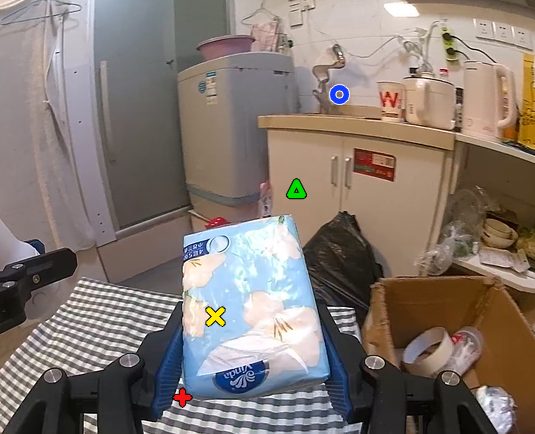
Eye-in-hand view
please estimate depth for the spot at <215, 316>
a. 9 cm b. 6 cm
a
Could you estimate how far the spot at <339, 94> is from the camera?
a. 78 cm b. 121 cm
b
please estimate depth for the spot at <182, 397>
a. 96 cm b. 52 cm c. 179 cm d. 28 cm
d
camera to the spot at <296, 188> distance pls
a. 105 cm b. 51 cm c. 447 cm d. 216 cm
a
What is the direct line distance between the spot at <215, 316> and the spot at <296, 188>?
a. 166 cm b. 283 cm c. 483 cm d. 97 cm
d
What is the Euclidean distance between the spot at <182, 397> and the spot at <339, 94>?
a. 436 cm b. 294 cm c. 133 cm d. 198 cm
c
